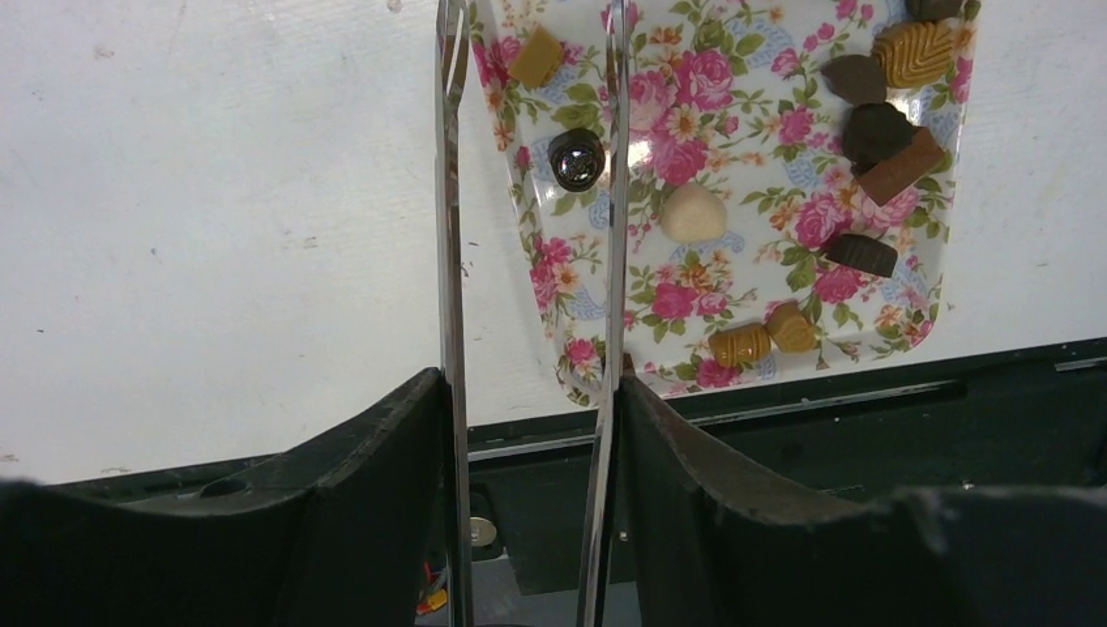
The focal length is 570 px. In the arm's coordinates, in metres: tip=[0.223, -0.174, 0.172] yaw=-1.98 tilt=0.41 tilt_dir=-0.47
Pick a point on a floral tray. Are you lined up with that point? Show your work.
Floral tray: at (735, 110)
Spot straight below the gripper: (535, 211)
Error right in the image ≈ 0.096 m
Error up in the image ≈ 0.049 m
Image right, in the arm's axes = (cos(yaw), sin(yaw)) = (cos(-1.98), sin(-1.98)) = (-0.398, -0.917)
Image up, in the arm's axes = (-sin(yaw), cos(yaw)) = (0.917, -0.398)
Move = error right × image right + error up × image up = 0.096 × (-0.398, -0.917) + 0.049 × (0.917, -0.398) = (0.007, -0.108) m
New position = tip + move = (0.223, -0.174) + (0.007, -0.108) = (0.230, -0.282) m
Distance to move = √(0.007² + (-0.108)²) = 0.108 m
Lined up (within 0.02 m)? 0.108 ≥ 0.02, so no
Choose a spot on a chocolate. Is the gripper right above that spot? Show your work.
Chocolate: at (851, 72)
Spot straight below the gripper: (535, 211)
Error right in the image ≈ 0.143 m
Error up in the image ≈ 0.067 m
Image right, in the arm's axes = (cos(yaw), sin(yaw)) = (cos(-1.98), sin(-1.98)) = (-0.398, -0.917)
Image up, in the arm's axes = (-sin(yaw), cos(yaw)) = (0.917, -0.398)
Move = error right × image right + error up × image up = 0.143 × (-0.398, -0.917) + 0.067 × (0.917, -0.398) = (0.005, -0.158) m
New position = tip + move = (0.223, -0.174) + (0.005, -0.158) = (0.228, -0.332) m
Distance to move = √(0.005² + (-0.158)²) = 0.158 m
Lined up (within 0.02 m)? 0.158 ≥ 0.02, so no
